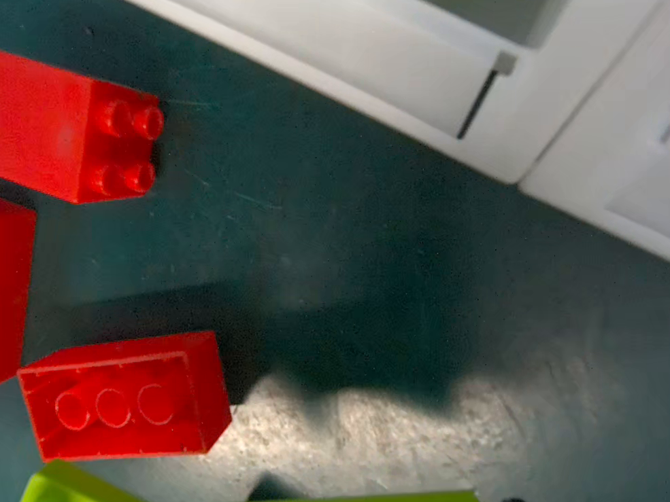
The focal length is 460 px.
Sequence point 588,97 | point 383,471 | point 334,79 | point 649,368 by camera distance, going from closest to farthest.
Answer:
point 588,97 → point 334,79 → point 649,368 → point 383,471

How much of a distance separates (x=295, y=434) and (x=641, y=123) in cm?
13.0

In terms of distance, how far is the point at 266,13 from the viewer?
0.102 m

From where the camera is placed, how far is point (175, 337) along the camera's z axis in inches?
6.08

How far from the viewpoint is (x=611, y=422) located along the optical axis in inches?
5.40

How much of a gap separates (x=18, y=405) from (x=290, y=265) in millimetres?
131

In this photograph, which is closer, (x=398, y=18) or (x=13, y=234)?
(x=398, y=18)

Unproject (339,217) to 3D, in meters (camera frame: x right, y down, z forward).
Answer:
(0.001, -0.010, 0.144)

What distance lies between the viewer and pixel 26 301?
171 millimetres

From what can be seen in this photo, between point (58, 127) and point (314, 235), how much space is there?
7.7cm

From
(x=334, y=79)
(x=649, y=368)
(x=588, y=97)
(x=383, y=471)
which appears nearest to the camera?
(x=588, y=97)

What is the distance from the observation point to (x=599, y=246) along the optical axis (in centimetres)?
13.1

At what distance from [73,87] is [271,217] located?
0.063 m

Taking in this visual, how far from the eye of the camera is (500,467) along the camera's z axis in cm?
14.6

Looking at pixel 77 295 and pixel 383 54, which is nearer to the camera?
pixel 383 54

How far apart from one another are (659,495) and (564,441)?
3.0 cm

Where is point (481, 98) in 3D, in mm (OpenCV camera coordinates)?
(29, -29, 94)

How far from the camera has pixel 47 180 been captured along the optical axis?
0.414 feet

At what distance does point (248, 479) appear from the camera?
0.165 metres

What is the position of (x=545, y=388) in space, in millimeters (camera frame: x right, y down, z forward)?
(64, 39, 139)

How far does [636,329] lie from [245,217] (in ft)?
0.395

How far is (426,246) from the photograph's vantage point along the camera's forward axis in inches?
5.52
